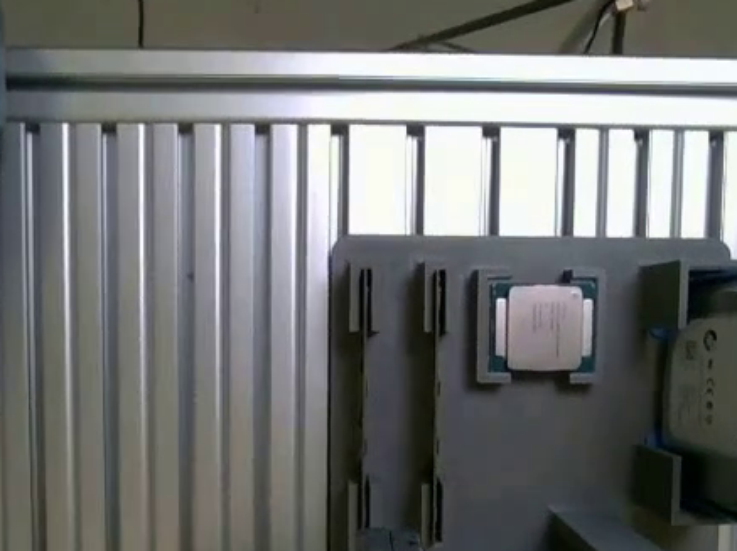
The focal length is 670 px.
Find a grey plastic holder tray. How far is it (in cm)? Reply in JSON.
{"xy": [449, 455], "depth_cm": 35.0}
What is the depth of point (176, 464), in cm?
35.8
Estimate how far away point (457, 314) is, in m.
0.346
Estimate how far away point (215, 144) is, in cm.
35.1
